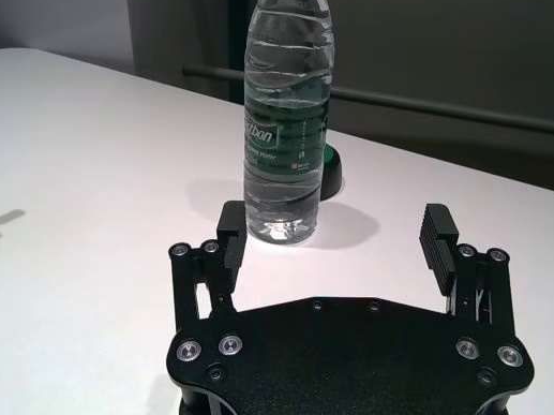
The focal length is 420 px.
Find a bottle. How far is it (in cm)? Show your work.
Location: (288, 53)
Opposite edges: (244, 80), (329, 89)
Size in the image = sqrt((329 - 244)**2 + (89 - 80)**2) = 85 px
Real size ~ 5.9 cm
Depth = focal length * real size / size in the image = 420 * 5.9 / 85 = 29.2 cm
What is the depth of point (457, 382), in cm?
9.4
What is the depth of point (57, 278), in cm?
29.1
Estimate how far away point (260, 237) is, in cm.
34.3
